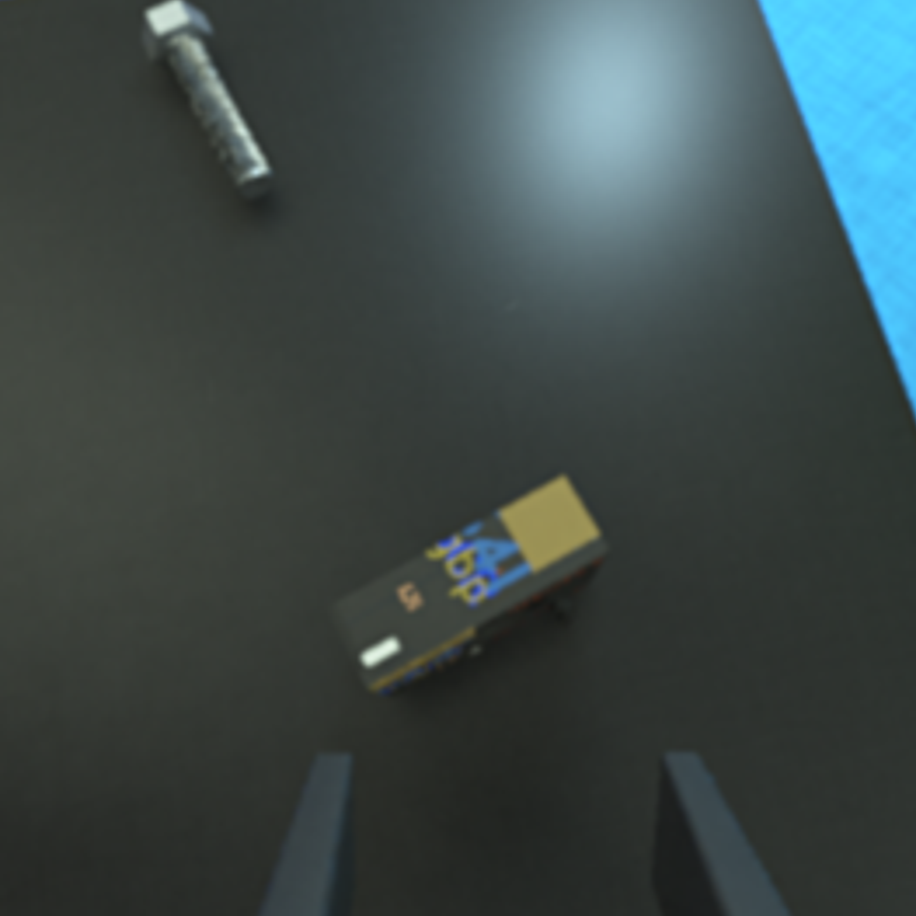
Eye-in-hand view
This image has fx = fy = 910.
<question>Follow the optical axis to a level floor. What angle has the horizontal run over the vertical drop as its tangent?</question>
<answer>17 deg</answer>
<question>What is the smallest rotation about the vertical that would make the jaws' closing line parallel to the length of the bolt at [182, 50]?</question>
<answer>62 deg</answer>
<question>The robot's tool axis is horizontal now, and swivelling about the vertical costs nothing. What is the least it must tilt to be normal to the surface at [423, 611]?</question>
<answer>90 deg</answer>
